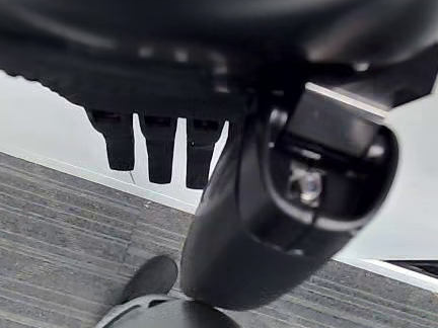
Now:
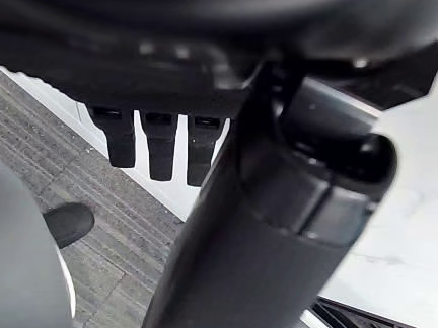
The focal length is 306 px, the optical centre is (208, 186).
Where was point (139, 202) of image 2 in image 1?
hidden
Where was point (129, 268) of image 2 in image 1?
hidden
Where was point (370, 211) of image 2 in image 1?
on the gripper
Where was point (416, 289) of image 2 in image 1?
out of view
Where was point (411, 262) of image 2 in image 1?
out of view
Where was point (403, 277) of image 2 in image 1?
out of view
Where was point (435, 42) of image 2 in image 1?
on the gripper
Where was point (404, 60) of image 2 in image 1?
on the gripper
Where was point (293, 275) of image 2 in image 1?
on the gripper
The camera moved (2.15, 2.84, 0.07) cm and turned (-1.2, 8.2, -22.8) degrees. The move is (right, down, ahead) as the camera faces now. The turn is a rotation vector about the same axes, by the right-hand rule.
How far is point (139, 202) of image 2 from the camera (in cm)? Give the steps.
Match in image 1: hidden, so can't triangulate
Depth: about 65.8 cm
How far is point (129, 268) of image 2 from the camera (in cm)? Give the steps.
Match in image 1: hidden, so can't triangulate
Depth: about 64.9 cm
